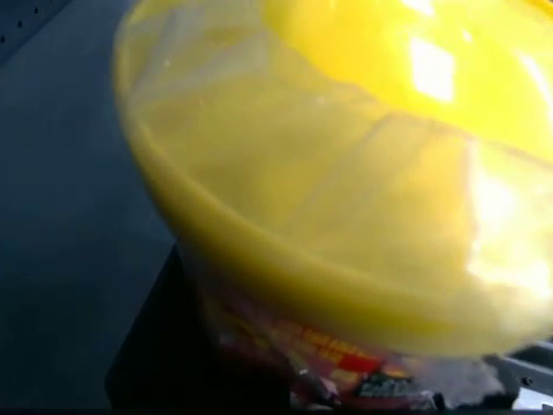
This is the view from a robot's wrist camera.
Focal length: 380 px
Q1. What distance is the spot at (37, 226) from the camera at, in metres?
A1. 0.234 m, roughly.

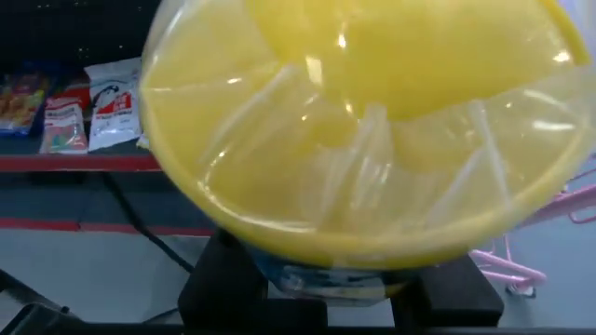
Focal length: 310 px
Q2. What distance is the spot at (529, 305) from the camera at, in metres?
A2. 0.900 m, roughly.

